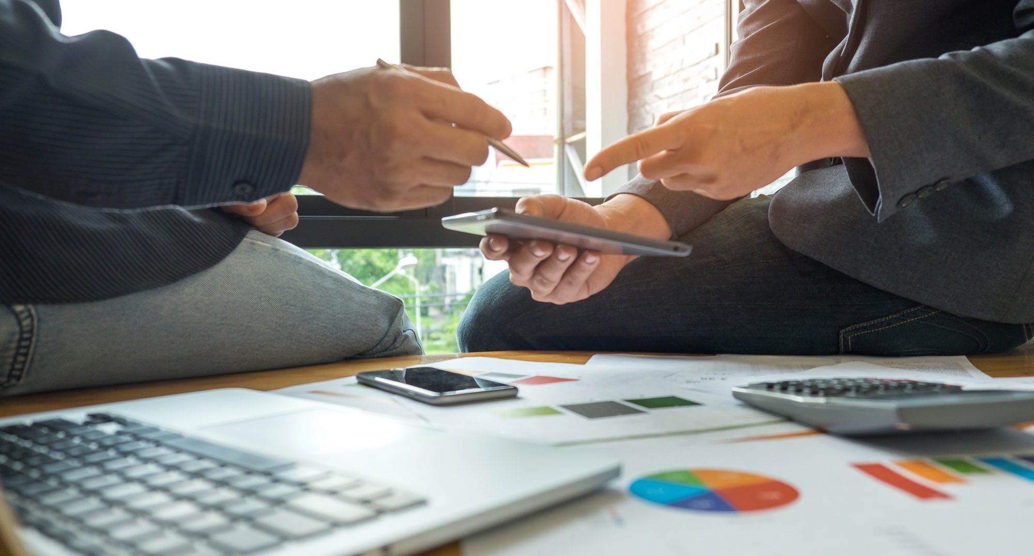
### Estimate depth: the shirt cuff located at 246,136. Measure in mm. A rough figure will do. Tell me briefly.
About 621 millimeters.

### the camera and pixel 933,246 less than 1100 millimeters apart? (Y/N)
Y.

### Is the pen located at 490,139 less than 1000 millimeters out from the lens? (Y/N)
Y.

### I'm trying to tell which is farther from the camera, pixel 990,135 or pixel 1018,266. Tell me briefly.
Pixel 1018,266.

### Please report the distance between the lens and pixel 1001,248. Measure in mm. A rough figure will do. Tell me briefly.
The camera is 813 millimeters from pixel 1001,248.

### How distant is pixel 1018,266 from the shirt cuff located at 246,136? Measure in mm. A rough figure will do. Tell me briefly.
My estimate is 666 millimeters.

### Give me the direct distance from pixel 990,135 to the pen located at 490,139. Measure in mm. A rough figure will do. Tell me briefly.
~390 millimeters

